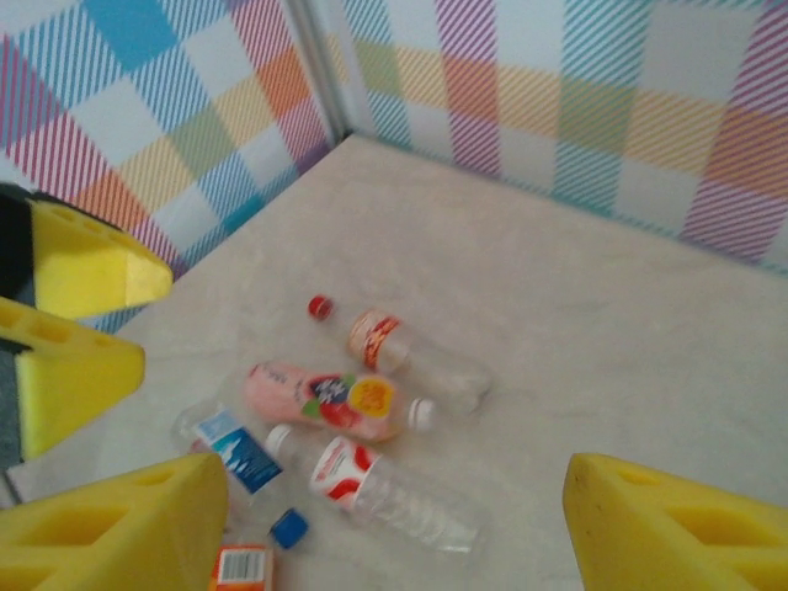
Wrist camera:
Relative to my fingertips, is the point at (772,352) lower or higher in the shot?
higher
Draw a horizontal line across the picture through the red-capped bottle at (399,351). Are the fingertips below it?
yes
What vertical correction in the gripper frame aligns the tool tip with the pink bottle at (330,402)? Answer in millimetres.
down: 229
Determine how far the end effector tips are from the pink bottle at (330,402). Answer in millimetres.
392
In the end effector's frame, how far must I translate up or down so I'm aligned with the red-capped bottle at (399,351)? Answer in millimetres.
down: 201
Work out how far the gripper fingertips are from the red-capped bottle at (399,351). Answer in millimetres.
413
